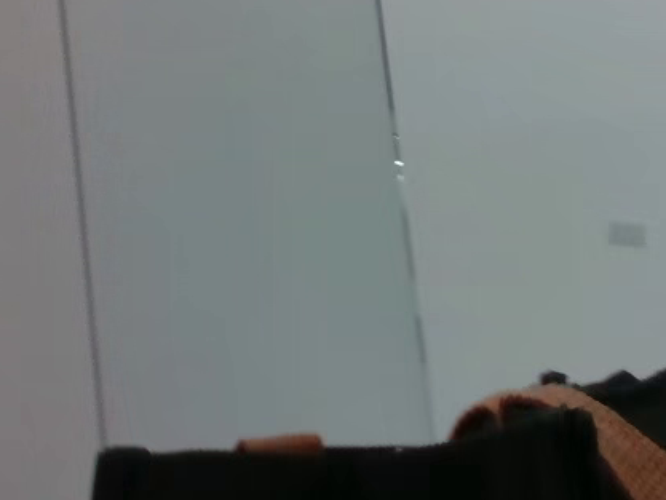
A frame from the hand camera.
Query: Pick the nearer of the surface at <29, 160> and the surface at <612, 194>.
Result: The surface at <29, 160>
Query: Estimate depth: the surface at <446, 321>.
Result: ~0.924 m
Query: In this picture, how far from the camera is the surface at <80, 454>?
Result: ~0.636 m
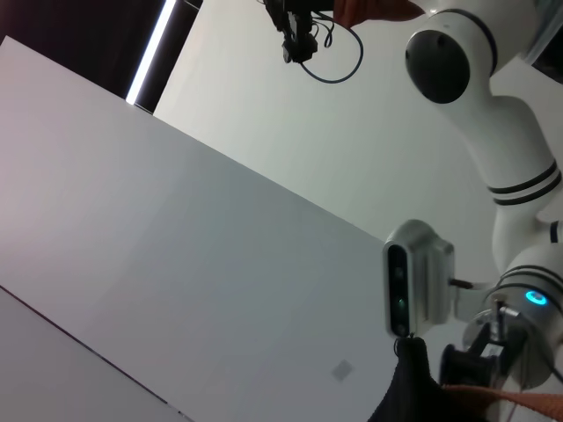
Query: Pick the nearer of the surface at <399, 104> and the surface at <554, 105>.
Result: The surface at <554, 105>
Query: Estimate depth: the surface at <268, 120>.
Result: ~2.254 m
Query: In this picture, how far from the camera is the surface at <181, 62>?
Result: ~2.405 m
